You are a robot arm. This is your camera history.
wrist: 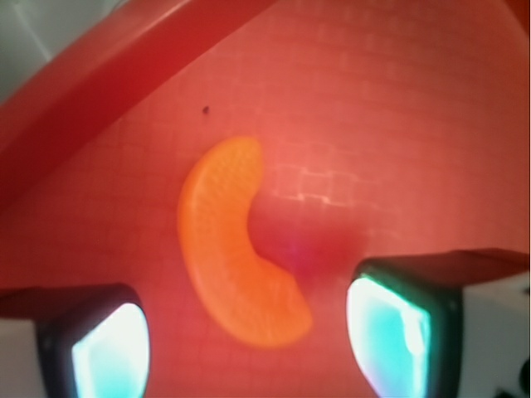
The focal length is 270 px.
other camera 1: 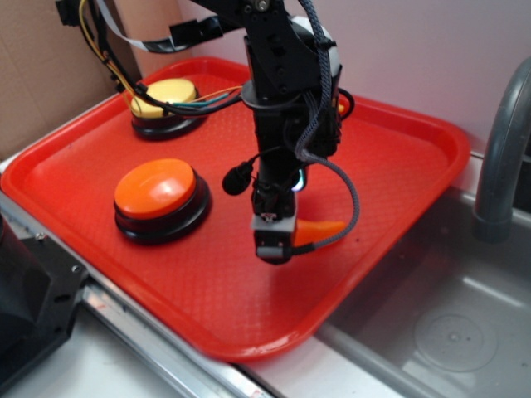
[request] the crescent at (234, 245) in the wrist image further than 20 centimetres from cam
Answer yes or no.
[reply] no
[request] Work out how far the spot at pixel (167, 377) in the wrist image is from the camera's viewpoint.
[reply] 8.9 centimetres
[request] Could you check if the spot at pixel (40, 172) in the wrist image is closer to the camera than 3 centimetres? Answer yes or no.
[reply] no
